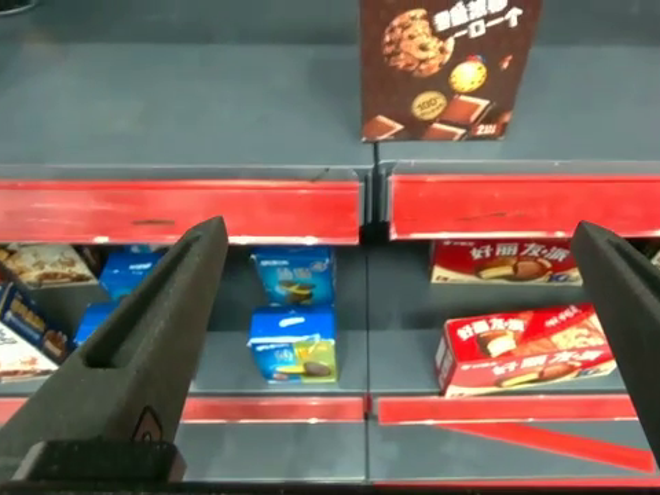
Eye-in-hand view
### Which one is farther, camera-wise: point (x=28, y=261) or point (x=442, y=224)?
When point (x=28, y=261) and point (x=442, y=224) are compared by camera distance, the farther is point (x=28, y=261).

### How much more depth does point (x=292, y=30) have than point (x=432, y=162)?
Point (x=292, y=30) sits deeper in the scene than point (x=432, y=162), by 3.8 inches.

### I'd like to know the distance between point (x=28, y=261) and point (x=228, y=336).
Taking depth into account, point (x=28, y=261) and point (x=228, y=336) are 11.8 inches apart.

### Tell me the distance between the camera and point (x=228, y=336).
The distance between the lens and point (x=228, y=336) is 25.7 inches.

### Which is nearer to us in this shot, point (x=330, y=154) or point (x=615, y=334)?
Of point (x=330, y=154) and point (x=615, y=334), the shallower in depth is point (x=615, y=334).

### Judging from the image, how far is point (x=432, y=162) from point (x=330, y=154)?
distance from point (x=432, y=162) to point (x=330, y=154) is roughly 2.5 inches

